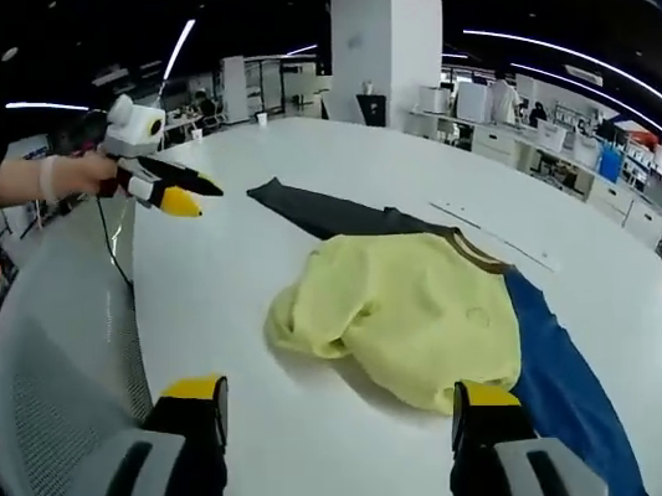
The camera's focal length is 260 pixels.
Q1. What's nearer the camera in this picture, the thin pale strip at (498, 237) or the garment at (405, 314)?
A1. garment

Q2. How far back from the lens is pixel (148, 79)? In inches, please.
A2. 148.3

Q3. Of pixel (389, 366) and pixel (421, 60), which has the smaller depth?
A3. pixel (389, 366)

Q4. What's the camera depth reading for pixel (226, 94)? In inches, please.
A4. 189.7

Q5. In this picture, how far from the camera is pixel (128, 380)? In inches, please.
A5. 8.2

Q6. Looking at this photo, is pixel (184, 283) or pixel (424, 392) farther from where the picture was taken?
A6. pixel (184, 283)

